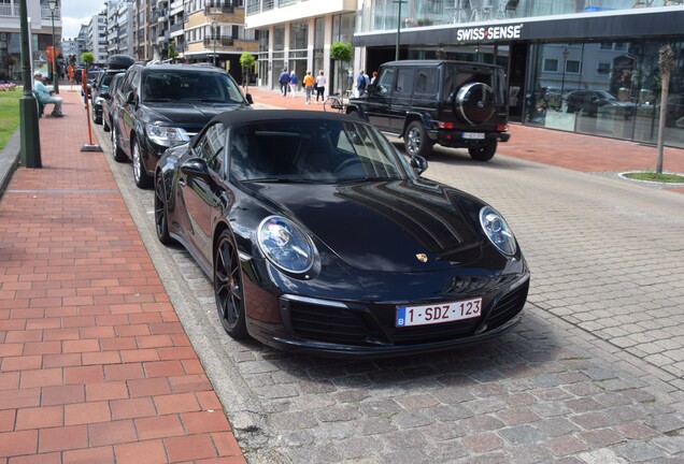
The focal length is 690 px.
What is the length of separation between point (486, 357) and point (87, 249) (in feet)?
13.2

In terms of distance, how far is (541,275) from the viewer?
637 cm

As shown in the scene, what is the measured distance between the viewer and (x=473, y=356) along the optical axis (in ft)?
14.3

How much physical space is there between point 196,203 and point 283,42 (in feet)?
171

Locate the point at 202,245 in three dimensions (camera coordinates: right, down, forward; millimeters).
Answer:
(-1044, 101, 5176)

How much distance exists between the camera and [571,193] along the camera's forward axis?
454 inches

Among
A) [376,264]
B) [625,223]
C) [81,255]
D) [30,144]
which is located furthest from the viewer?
[30,144]

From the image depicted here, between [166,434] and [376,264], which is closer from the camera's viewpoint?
[166,434]

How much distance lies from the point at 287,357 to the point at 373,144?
208 centimetres

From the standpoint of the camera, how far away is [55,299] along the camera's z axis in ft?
16.6

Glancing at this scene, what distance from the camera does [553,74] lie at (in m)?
24.5

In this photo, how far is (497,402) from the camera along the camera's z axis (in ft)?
12.2

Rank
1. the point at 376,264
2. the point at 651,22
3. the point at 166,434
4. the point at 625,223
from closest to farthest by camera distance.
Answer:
1. the point at 166,434
2. the point at 376,264
3. the point at 625,223
4. the point at 651,22

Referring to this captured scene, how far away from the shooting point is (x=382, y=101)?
53.5 feet

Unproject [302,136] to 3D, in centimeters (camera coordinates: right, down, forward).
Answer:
(-30, -72, 525)

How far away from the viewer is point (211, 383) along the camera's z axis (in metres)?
3.80

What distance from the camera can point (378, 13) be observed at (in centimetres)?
3462

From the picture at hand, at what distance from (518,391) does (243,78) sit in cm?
7135

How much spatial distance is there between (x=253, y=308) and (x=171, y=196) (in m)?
2.60

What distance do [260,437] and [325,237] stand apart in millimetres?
1257

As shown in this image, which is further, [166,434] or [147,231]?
[147,231]

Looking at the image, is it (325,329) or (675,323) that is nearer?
(325,329)

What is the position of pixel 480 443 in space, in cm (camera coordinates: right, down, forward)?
(66, 101, 329)
